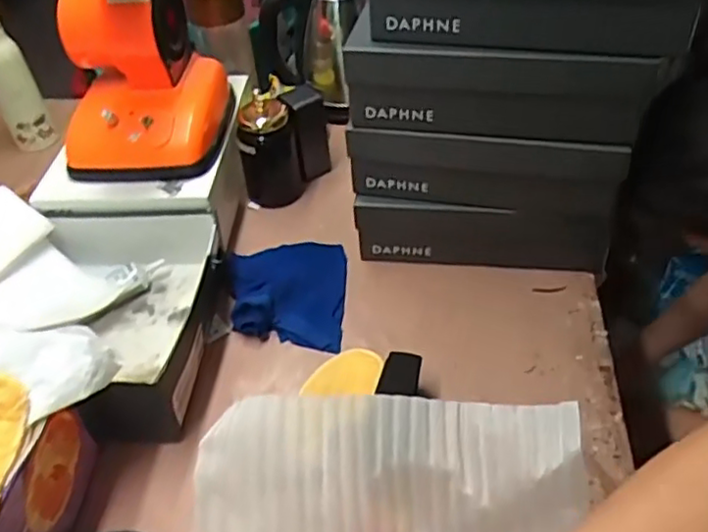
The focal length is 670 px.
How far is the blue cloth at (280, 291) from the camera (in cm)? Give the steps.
Endpoints: (231, 294), (345, 294)
Physical span ≈ 13.6 cm
Span in the image = 345 - 231 = 114 px
Depth = focal length · physical span / span in the image = 670 · 13.6 / 114 = 79.9 cm
